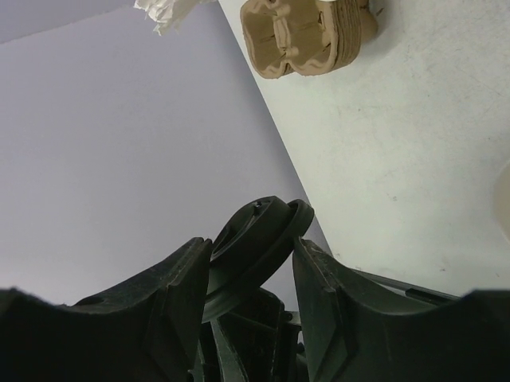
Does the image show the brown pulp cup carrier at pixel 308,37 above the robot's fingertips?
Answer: Yes
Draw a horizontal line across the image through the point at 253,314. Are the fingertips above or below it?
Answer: Above
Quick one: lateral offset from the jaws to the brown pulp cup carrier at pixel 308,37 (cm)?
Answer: 7 cm to the right
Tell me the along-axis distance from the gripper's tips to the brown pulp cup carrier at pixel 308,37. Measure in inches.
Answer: About 12 in
